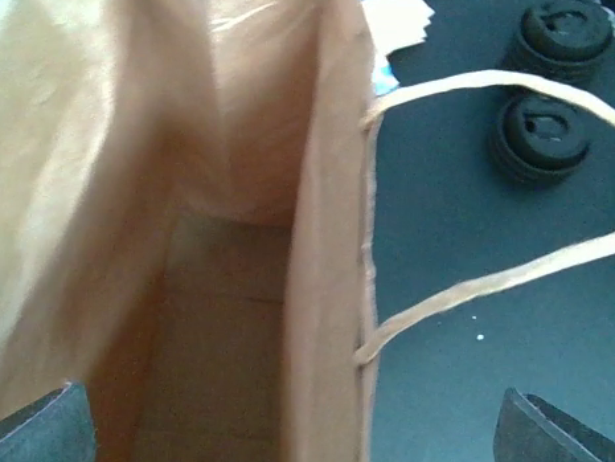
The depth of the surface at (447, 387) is 42.6 centimeters.
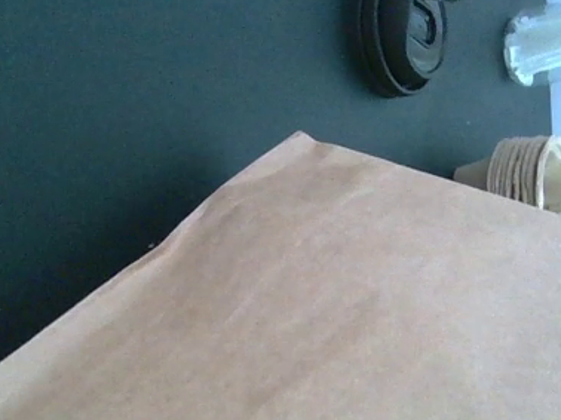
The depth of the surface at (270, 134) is 34.0 centimeters.
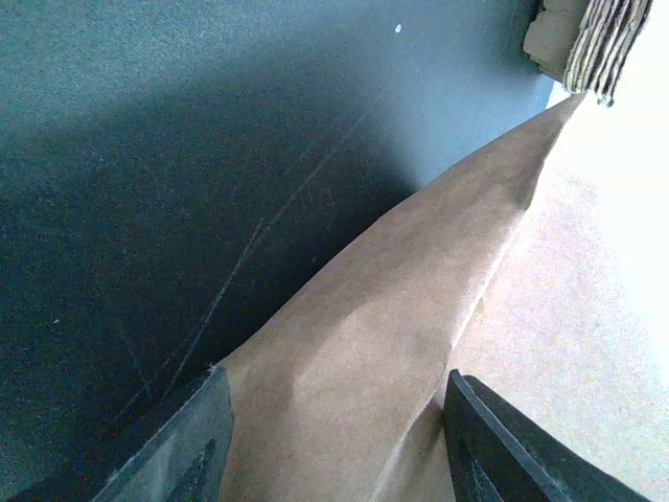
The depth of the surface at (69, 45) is 7.1 centimeters.
